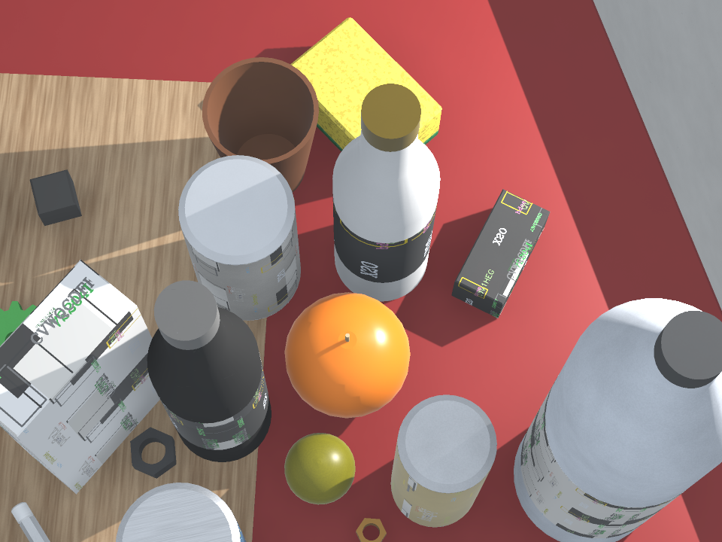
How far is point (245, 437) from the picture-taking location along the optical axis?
2.893ft

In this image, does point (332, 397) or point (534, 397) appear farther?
point (534, 397)

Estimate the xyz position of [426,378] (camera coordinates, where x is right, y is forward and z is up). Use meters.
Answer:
(0.041, 0.945, -0.067)

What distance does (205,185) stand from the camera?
33.51 inches

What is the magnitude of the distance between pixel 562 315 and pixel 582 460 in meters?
0.24

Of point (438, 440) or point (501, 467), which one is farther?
point (501, 467)

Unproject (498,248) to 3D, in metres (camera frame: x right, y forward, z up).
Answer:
(0.086, 0.937, 0.014)

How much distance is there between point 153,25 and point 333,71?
0.458ft

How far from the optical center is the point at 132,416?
2.985 feet

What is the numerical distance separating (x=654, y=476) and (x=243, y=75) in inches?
14.79

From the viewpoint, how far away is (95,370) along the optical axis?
2.587 feet

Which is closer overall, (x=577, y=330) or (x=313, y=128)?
(x=313, y=128)

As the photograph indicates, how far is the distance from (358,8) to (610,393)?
433mm

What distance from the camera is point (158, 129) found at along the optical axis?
0.99 m

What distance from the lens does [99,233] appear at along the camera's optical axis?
38.22 inches

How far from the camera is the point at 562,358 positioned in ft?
3.11

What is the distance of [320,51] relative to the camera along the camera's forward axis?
0.97m
